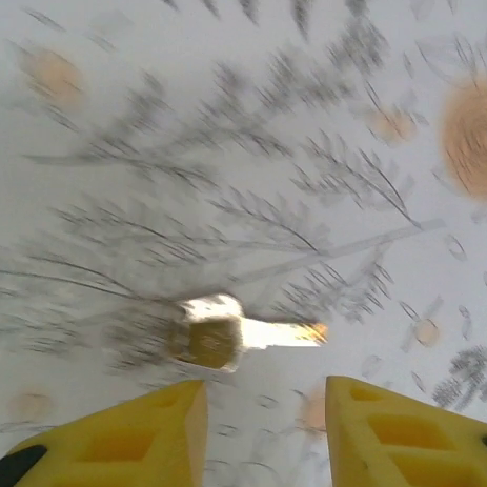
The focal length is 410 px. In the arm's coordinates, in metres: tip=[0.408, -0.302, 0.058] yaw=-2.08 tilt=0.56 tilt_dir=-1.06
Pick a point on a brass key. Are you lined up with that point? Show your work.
Brass key: at (231, 337)
Spot straight below the gripper: (226, 359)
Offset right in the picture ~ 0.002 m
Offset up in the picture ~ 0.007 m
Picture right, in the arm's axes = (cos(yaw), sin(yaw)) = (cos(-2.08), sin(-2.08)) = (-0.487, -0.873)
Picture up, in the arm's axes = (-sin(yaw), cos(yaw)) = (0.873, -0.487)
Move = offset right * picture right + offset up * picture up = 0.002 * (-0.487, -0.873) + 0.007 * (0.873, -0.487) = (0.005, -0.005) m
Goal = tip + move = (0.408, -0.302) + (0.005, -0.005) = (0.413, -0.307) m
Distance to move = sqrt(0.005**2 + (-0.005)**2) = 0.007 m
Lined up (within 0.02 m)? 0.007 < 0.02, so yes
